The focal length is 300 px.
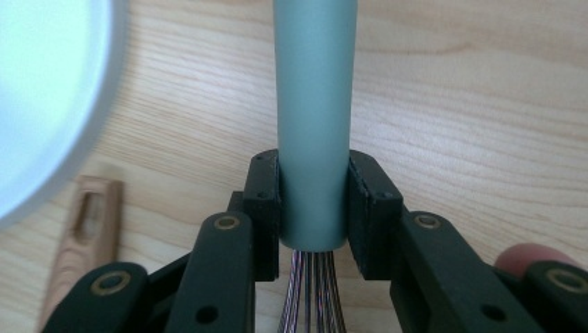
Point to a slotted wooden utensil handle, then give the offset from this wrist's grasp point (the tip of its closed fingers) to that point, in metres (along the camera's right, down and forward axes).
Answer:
(82, 232), offset (-0.101, 0.022, 0.019)

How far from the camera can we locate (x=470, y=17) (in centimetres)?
13.6

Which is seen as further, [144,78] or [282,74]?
[144,78]

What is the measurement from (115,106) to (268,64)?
7.7cm

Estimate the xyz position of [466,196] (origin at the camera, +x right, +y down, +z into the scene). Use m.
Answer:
(0.077, 0.013, 0.133)

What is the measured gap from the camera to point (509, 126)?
0.437 ft

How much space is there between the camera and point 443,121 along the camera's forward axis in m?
0.14

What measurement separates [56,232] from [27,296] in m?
0.03

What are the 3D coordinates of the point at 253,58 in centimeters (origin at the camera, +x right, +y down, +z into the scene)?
(-1.9, -5.1, 14.2)

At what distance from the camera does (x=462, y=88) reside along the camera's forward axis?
0.14 m

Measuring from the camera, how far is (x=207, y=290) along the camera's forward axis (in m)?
0.05

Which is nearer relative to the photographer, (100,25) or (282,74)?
(282,74)

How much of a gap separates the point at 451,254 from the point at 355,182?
0.03m

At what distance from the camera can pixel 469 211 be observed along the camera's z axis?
13.3 cm

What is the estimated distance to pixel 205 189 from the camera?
14.1 cm

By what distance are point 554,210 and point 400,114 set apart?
79 millimetres

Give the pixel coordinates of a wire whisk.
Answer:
(314, 104)

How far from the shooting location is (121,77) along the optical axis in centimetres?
14.6
